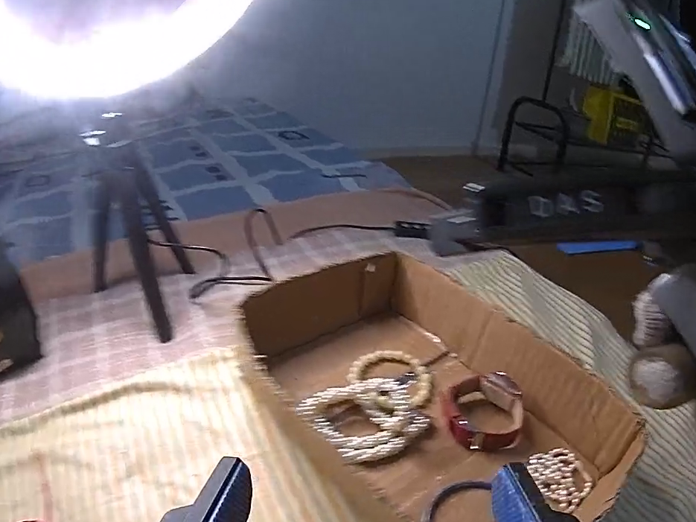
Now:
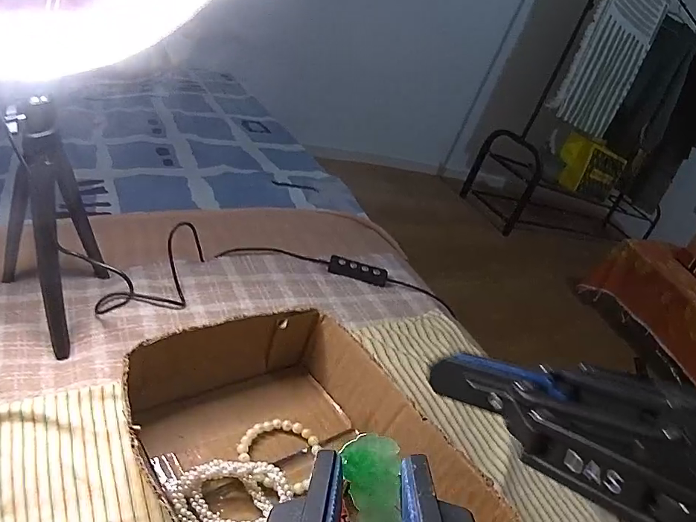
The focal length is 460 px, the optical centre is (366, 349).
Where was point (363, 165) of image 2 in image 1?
[399, 159]
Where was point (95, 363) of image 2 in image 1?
[200, 337]
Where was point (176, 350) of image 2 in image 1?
[280, 301]
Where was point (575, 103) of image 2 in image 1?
[584, 57]
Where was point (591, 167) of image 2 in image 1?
[615, 117]
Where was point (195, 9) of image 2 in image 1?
[235, 17]
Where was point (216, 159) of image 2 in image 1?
[265, 167]
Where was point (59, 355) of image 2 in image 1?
[163, 338]
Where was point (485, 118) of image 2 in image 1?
[504, 90]
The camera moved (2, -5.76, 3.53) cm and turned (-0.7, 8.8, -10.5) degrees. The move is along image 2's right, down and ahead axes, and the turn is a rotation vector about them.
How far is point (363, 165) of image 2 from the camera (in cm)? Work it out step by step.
In image 1: (399, 159)
Lens distortion: too large to triangulate
Estimated depth ≈ 188.1 cm
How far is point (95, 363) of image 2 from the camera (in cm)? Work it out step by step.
In image 1: (200, 337)
Lens distortion: too large to triangulate
Estimated depth ≈ 32.2 cm
